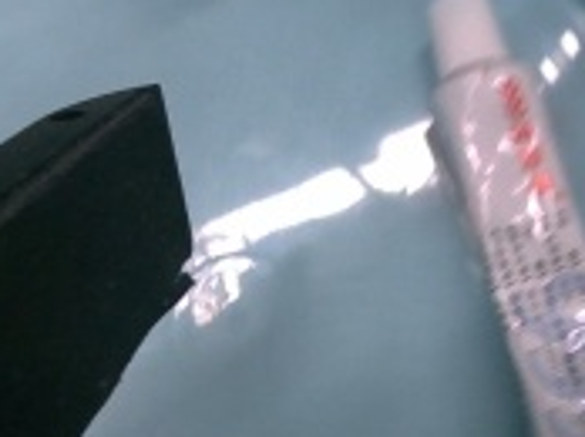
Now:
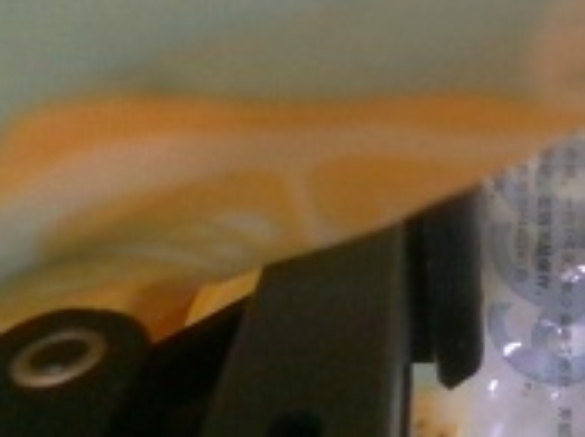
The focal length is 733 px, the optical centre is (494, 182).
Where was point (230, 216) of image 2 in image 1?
out of view
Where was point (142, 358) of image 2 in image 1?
on the gripper
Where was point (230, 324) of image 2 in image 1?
on the gripper
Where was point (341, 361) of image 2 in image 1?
on the gripper
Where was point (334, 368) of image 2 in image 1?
on the gripper
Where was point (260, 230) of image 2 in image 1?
out of view
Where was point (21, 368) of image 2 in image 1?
on the gripper
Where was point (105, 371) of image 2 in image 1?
on the gripper
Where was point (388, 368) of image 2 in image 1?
on the gripper
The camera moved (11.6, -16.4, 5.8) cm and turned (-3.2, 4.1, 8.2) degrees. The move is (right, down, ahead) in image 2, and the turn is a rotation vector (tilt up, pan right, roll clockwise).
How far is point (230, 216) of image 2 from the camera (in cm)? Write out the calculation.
In image 1: out of view, so can't triangulate
Depth by eye ≈ 7.8 cm
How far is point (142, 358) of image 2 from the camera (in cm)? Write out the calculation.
In image 1: it moves with the camera, so can't triangulate
Depth by eye ≈ 6.3 cm
